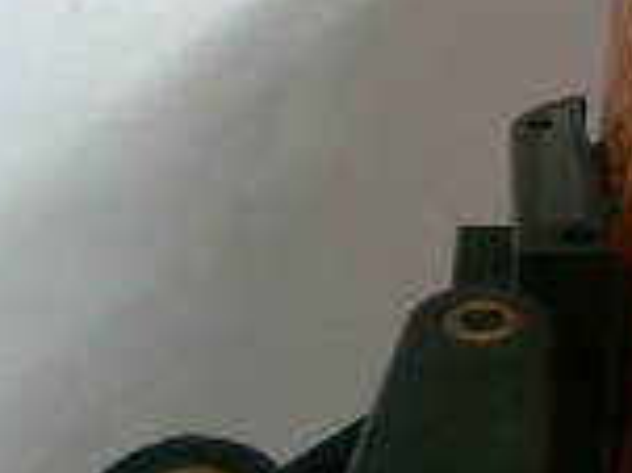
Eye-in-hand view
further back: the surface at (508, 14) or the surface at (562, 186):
The surface at (508, 14)
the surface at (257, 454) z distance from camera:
66 mm
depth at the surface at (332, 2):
187 mm
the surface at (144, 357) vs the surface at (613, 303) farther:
The surface at (144, 357)
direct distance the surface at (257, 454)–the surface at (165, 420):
87 mm
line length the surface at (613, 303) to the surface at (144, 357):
93 mm
